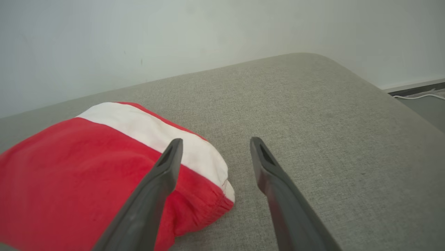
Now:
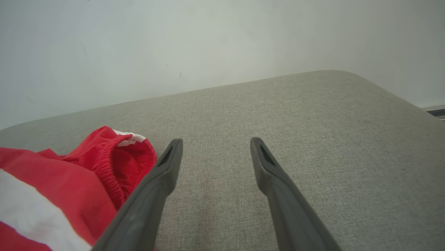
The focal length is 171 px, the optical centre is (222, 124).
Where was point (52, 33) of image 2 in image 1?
out of view
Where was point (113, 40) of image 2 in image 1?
[56, 26]
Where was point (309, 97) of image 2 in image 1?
[272, 87]
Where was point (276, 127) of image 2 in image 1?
[230, 126]
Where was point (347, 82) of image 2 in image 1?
[315, 67]
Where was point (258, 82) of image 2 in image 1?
[221, 70]
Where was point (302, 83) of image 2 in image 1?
[268, 70]
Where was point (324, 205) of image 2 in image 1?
[270, 224]
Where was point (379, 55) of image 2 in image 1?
[353, 34]
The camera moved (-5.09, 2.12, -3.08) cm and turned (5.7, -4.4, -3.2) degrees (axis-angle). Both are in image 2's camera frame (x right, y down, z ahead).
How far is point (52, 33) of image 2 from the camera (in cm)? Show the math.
In image 1: out of view, so can't triangulate
Depth ≈ 46.2 cm
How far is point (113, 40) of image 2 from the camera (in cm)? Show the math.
In image 1: (56, 26)
Lens distortion: too large to triangulate
Depth ≈ 48.0 cm
